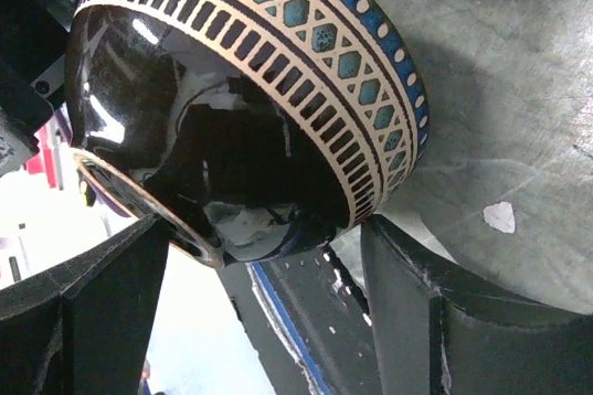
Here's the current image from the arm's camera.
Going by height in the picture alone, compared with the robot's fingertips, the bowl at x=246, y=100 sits higher.
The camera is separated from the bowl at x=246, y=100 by 101mm.
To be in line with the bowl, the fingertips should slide 2mm left.
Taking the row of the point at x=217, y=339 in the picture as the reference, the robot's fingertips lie above it.
